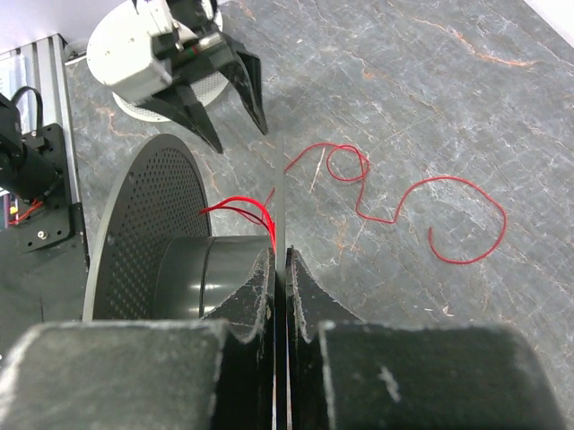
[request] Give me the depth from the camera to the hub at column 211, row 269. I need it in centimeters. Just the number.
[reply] 17.5
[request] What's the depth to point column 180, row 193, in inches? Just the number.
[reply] 8.0
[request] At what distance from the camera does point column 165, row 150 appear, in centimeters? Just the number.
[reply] 18.5
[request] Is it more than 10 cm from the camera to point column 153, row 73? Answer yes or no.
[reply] yes
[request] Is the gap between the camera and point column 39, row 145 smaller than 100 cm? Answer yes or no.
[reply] yes
